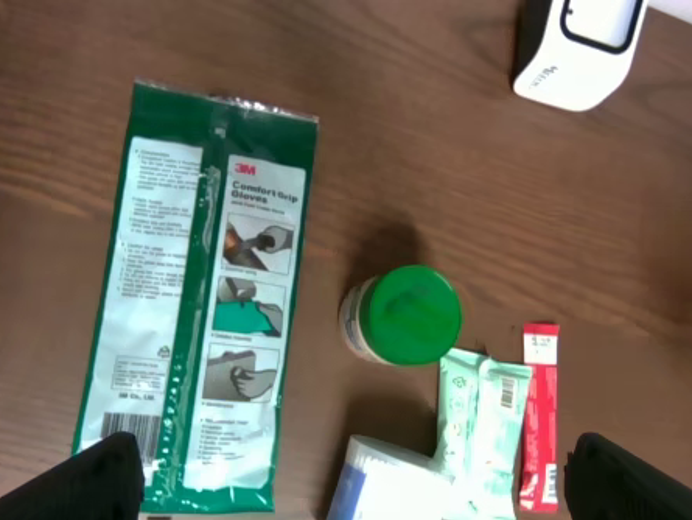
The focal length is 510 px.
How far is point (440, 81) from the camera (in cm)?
45.3
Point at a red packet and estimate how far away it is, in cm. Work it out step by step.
Location: (538, 495)
Edges: (538, 511), (540, 324)
Size in the image = √((540 − 538)² + (511 − 324)²) = 187 px
Real size ≈ 15.7 cm
Distance from the camera = focal length × real size / size in the image = 510 × 15.7 / 187 = 42.8 cm
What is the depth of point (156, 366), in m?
0.35
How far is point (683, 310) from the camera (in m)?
0.49
